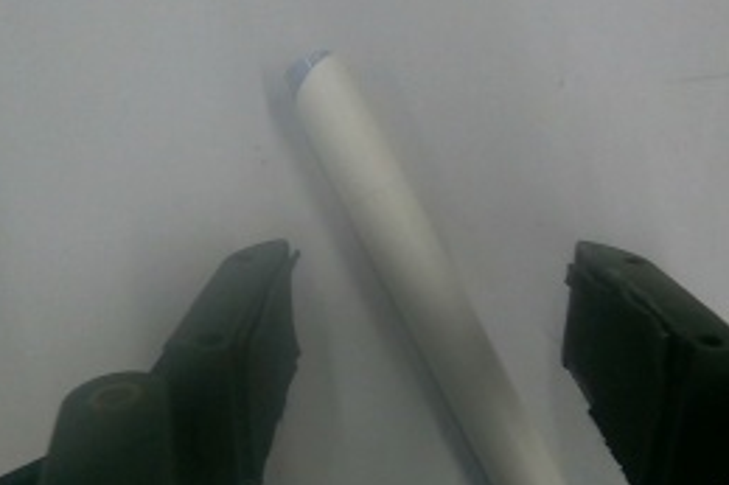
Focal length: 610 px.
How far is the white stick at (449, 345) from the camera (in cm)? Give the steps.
Real span ≈ 1.2 cm
Endpoints: (425, 358), (482, 328)
Span in pixels = sqrt((482 - 425)^2 + (358 - 328)^2) = 64 px
Distance from the camera = focal length * real span / span in pixels = 610 * 1.2 / 64 = 11.4 cm
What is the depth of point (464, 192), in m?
0.130
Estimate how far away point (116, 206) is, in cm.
11.2
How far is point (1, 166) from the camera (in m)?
0.108
